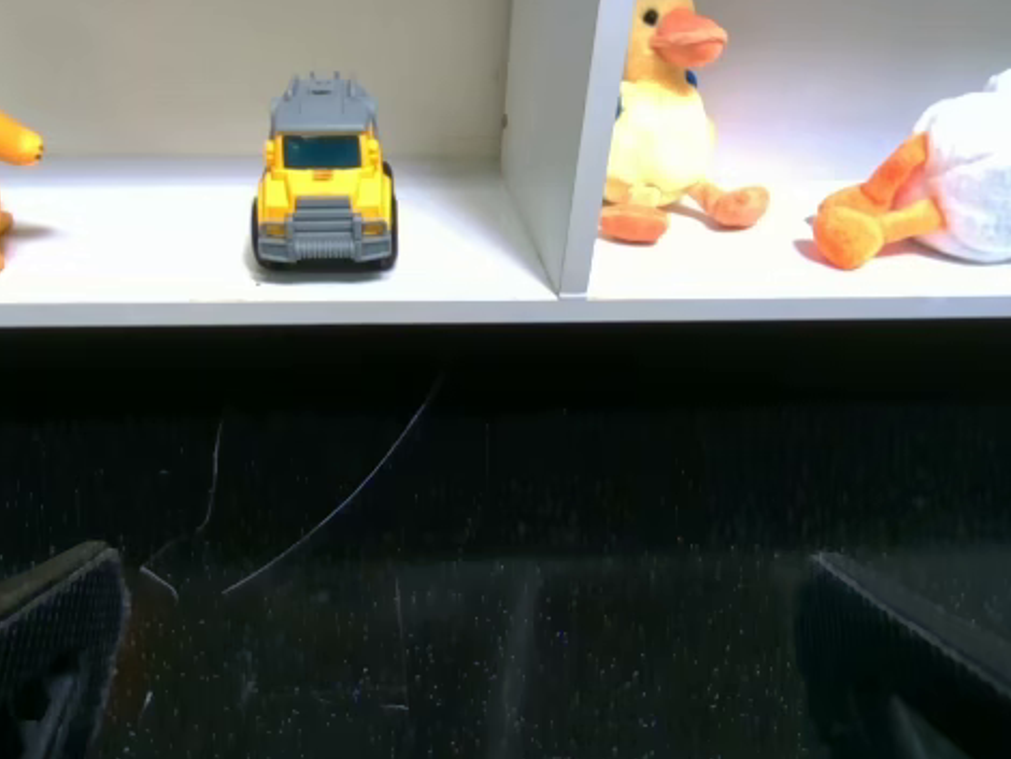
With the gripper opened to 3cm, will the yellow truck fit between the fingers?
no
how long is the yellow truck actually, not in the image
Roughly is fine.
around 8cm
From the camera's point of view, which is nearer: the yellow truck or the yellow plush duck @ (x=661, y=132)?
the yellow truck
